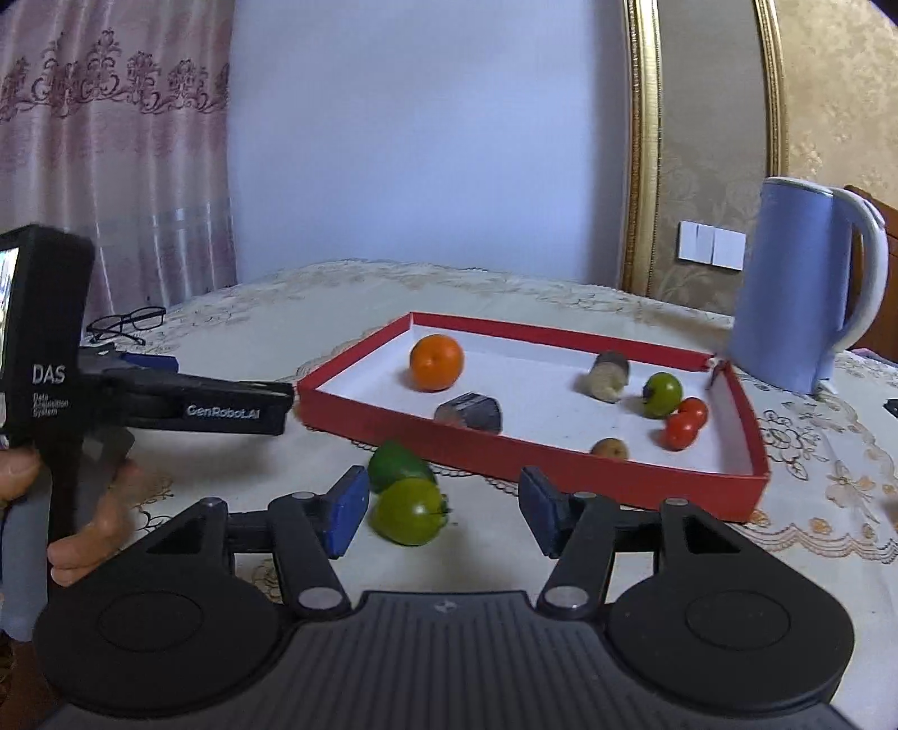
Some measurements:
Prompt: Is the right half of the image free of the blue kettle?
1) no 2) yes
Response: 1) no

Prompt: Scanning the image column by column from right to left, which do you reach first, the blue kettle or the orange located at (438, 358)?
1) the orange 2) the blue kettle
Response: 2) the blue kettle

